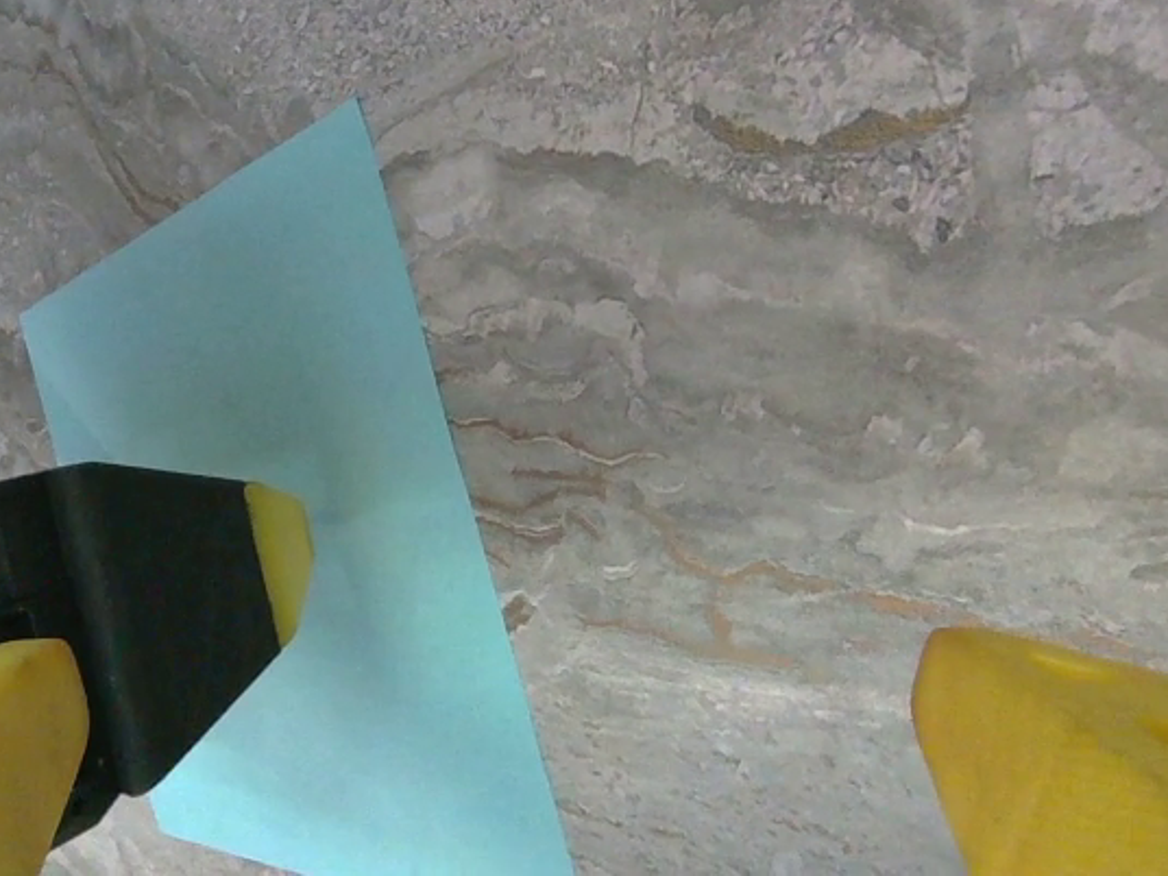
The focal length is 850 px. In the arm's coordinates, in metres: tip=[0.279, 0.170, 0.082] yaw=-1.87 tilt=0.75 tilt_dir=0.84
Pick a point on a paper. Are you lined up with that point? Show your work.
Paper: at (242, 343)
Going straight down, the gripper lands at: (755, 512)
Gap right in the picture ≈ -0.141 m
Gap up in the picture ≈ 0.019 m
Picture right, in the arm's axes = (cos(yaw), sin(yaw)) = (cos(-1.87), sin(-1.87)) = (-0.295, -0.956)
Picture up, in the arm's axes = (-sin(yaw), cos(yaw)) = (0.956, -0.295)
Move = gap right × picture right + gap up × picture up = -0.141 × (-0.295, -0.956) + 0.019 × (0.956, -0.295) = (0.060, 0.129) m
New position = tip + move = (0.279, 0.170) + (0.060, 0.129) = (0.339, 0.299) m
Length of the move = √(0.060² + 0.129²) = 0.142 m
Lined up (within 0.02 m)? 0.142 ≥ 0.02, so no
